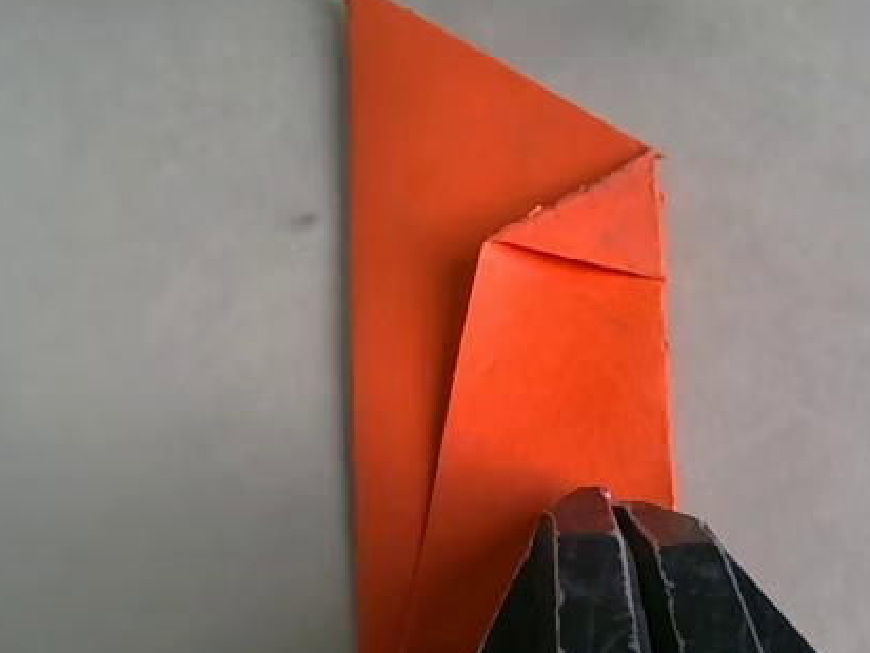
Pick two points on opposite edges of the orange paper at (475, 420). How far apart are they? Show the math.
Real size ≈ 4.3 cm
Edge pixels: (352, 424), (668, 416)
Apparent size = √((668 − 352)² + (424 − 416)²) = 316 px
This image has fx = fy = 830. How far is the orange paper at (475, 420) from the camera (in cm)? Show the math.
Depth = focal length × real size ÷ apparent size = 830 × 4.3 ÷ 316 = 11.3 cm
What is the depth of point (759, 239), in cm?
13.4
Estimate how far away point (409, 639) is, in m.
0.098
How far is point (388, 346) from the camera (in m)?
0.115
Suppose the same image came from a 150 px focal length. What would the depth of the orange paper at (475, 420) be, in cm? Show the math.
Depth = focal length × real size ÷ apparent size = 150 × 4.3 ÷ 316 = 2.0 cm
